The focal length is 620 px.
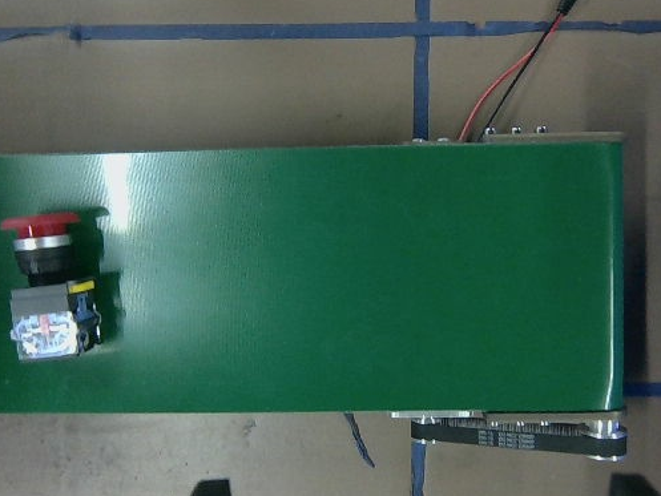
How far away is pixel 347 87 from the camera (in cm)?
41.6

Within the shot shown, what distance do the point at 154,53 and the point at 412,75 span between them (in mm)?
174

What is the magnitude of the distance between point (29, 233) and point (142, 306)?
72 millimetres

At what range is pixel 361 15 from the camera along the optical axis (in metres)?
0.41

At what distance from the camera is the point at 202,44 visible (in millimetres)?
425

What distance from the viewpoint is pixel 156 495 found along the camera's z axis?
1.431 feet

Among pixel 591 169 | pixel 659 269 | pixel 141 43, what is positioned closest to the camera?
pixel 591 169

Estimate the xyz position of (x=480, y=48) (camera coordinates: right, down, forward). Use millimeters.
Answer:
(99, -132, 407)

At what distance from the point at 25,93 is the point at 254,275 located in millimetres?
220

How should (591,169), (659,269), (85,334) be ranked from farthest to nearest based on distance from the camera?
(659,269)
(85,334)
(591,169)

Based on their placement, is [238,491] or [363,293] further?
[238,491]

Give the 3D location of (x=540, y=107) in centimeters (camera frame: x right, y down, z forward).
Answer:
(13.9, -9.3, 40.3)

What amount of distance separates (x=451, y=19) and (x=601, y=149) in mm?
141

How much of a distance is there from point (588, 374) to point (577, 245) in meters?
0.07

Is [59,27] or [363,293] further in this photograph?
[59,27]

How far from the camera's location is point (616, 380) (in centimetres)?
33.3

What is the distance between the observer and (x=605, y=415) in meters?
0.33

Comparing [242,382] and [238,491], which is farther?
[238,491]

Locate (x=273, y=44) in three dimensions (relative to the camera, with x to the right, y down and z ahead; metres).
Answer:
(-0.038, -0.136, 0.420)

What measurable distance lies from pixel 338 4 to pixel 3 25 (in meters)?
0.23

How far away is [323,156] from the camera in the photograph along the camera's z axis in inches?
13.65

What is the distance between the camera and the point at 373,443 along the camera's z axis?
420 mm

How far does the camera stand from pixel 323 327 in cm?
35.1
